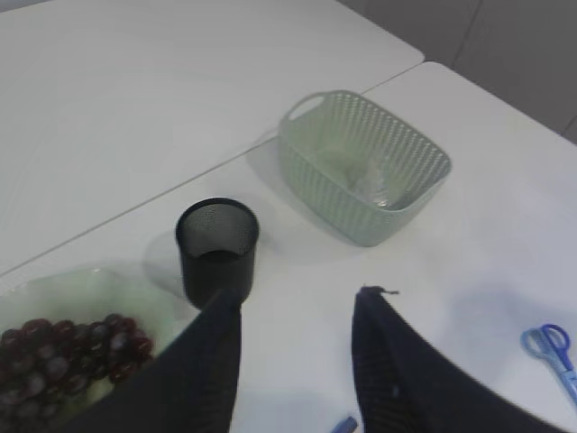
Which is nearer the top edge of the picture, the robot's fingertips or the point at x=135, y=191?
The point at x=135, y=191 is nearer the top of the picture than the robot's fingertips.
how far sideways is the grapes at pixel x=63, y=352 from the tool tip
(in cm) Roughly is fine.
19 cm to the left, approximately.
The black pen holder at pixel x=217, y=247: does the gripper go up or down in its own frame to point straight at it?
The gripper should go down.
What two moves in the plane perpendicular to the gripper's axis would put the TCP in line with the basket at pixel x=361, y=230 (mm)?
The gripper should go 84 mm to the right and 154 mm down.
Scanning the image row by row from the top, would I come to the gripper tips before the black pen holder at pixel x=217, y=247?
No.
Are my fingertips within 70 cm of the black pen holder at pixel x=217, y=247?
Yes.
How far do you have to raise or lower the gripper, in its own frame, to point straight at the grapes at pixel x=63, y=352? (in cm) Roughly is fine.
The TCP, moving up or down in the tool frame to center on the grapes at pixel x=63, y=352, needs to go 18 cm down.
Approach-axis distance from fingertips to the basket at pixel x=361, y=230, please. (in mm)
Around 392 mm to go.
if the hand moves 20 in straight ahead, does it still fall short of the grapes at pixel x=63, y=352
No.
